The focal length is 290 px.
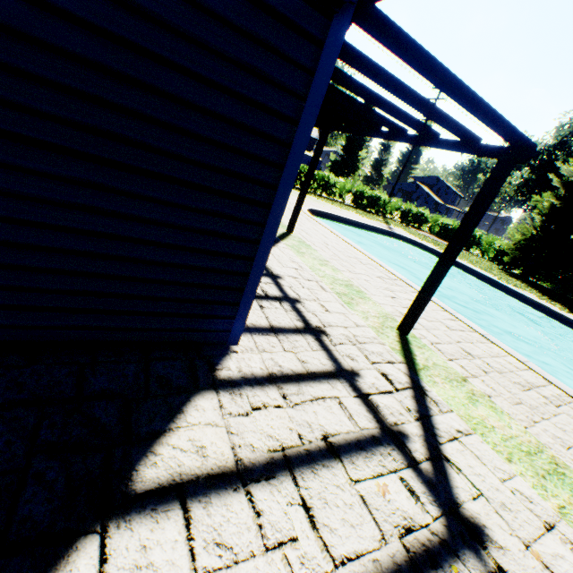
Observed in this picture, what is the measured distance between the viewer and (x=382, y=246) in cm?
1892

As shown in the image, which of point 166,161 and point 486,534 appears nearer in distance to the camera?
point 166,161

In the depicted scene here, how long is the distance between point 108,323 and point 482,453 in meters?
3.80

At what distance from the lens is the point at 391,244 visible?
748 inches

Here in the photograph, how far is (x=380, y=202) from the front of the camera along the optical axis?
89.6 feet

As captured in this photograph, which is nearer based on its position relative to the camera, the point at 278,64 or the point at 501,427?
the point at 278,64

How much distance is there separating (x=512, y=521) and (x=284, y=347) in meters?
2.45

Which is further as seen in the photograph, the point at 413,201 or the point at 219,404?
the point at 413,201

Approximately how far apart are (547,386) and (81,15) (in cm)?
741

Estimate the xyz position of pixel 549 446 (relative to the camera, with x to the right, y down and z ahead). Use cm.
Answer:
(317, 193, 346)

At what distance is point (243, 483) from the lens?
1.89m

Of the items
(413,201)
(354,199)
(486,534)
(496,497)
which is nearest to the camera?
(486,534)

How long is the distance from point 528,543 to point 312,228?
9.19 metres

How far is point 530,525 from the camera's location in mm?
2371

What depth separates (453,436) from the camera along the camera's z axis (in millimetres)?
3016

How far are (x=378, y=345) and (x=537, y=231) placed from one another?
23073mm

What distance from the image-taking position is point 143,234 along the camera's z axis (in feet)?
7.08

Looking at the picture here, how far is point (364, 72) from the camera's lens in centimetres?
326

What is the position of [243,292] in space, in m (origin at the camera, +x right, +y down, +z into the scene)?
(-0.42, 0.06, 2.80)

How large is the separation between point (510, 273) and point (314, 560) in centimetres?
2476

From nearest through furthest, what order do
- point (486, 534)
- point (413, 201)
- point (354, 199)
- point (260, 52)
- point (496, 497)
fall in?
1. point (260, 52)
2. point (486, 534)
3. point (496, 497)
4. point (354, 199)
5. point (413, 201)

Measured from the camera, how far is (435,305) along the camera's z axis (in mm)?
7086

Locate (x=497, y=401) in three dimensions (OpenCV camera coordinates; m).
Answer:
(2.93, 1.60, 3.98)
